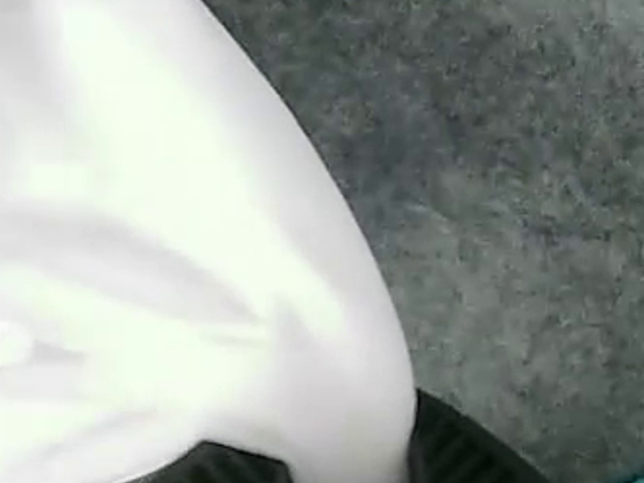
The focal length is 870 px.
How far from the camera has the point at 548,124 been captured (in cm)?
24.9

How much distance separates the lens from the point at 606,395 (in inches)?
10.38

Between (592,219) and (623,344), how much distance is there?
0.04 metres

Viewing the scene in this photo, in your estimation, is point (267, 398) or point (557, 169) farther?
point (557, 169)

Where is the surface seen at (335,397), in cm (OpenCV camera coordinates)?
(0.2, 2.1, 11.7)

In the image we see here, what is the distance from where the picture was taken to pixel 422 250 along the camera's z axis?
254 mm

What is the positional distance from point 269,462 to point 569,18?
0.584ft

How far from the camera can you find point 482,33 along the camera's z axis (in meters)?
0.24

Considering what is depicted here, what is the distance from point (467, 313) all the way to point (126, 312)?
0.15 meters

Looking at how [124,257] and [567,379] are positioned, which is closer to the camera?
[124,257]

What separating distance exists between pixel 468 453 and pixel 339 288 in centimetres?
2.8

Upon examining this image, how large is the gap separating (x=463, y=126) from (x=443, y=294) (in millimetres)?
50

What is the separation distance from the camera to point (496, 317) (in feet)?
0.85

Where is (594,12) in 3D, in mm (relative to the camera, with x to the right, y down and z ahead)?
(78, -66, 244)

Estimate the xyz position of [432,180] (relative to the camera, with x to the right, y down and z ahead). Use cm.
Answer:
(3.2, -1.8, 25.0)

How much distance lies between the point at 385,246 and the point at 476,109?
47 millimetres

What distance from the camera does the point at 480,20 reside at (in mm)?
243

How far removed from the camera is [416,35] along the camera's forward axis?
0.24 m

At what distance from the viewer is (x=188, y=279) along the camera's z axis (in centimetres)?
12.1

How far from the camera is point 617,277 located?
257 millimetres
